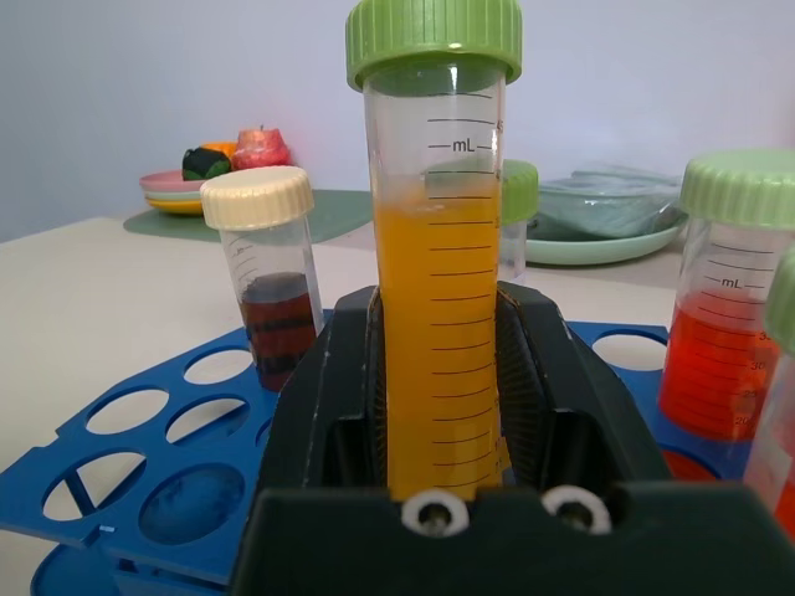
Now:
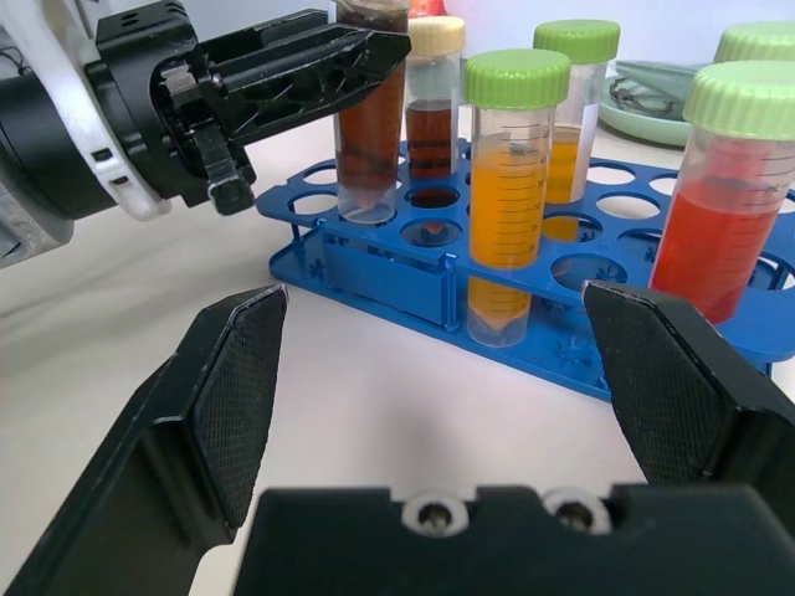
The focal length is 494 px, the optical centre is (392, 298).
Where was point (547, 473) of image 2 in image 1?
out of view
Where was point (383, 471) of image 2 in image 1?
out of view
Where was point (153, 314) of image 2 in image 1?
out of view
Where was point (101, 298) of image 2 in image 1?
out of view
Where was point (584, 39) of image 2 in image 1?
hidden
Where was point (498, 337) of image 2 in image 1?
out of view
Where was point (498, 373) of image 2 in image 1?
out of view
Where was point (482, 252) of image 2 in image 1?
hidden
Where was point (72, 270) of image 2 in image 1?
out of view
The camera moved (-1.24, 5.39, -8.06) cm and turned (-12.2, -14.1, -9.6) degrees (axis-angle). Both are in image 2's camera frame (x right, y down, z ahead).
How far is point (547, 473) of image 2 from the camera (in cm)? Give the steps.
In image 1: out of view, so can't triangulate
Estimated depth ≈ 16.9 cm
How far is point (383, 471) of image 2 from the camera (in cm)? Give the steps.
In image 1: out of view, so can't triangulate
Estimated depth ≈ 17.3 cm
